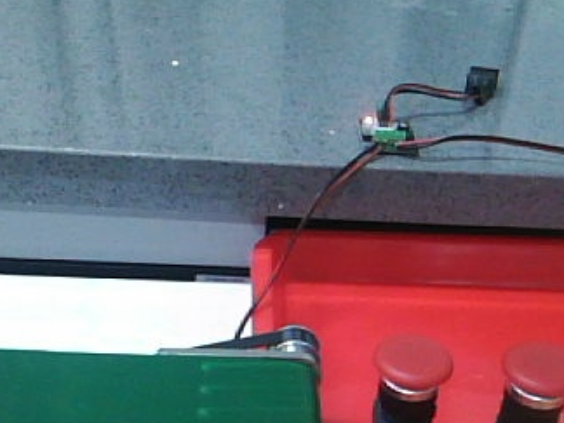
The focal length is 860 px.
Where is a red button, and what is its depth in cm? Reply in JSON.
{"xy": [409, 361], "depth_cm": 40.8}
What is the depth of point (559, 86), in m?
0.67
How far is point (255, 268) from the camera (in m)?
0.56
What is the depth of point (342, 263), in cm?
58.9
